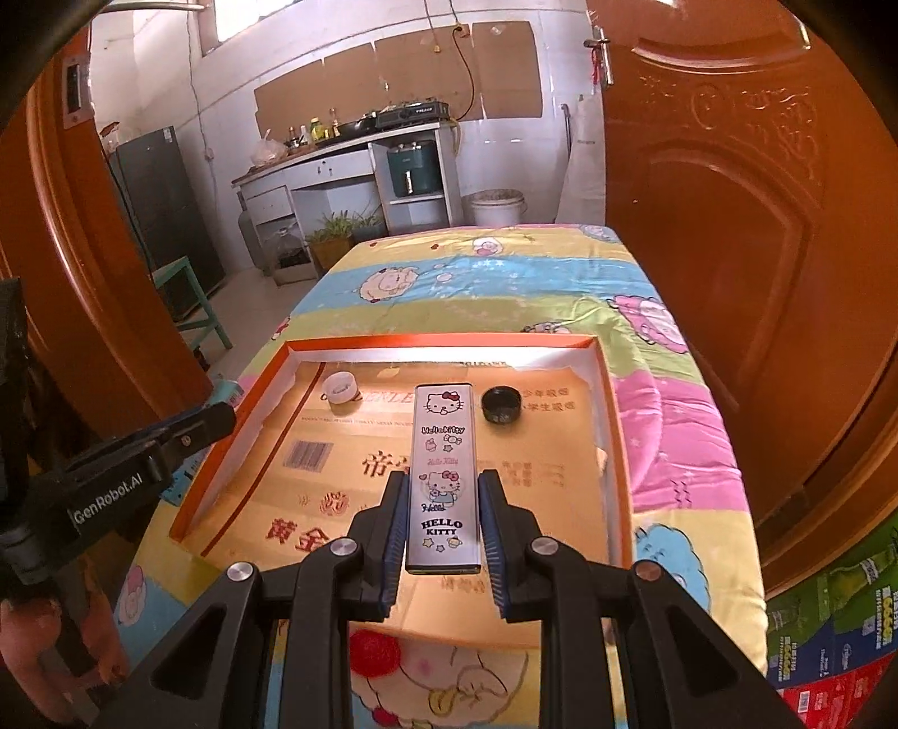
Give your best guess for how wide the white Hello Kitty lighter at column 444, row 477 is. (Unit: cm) That'd be about 2.4 cm.
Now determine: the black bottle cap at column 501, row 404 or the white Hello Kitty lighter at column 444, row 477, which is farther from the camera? The farther one is the black bottle cap.
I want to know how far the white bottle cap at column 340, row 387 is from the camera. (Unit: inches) The depth is 11.5 in.
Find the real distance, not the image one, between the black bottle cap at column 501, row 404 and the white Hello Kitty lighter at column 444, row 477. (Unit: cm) Best guess: 13.8 cm.
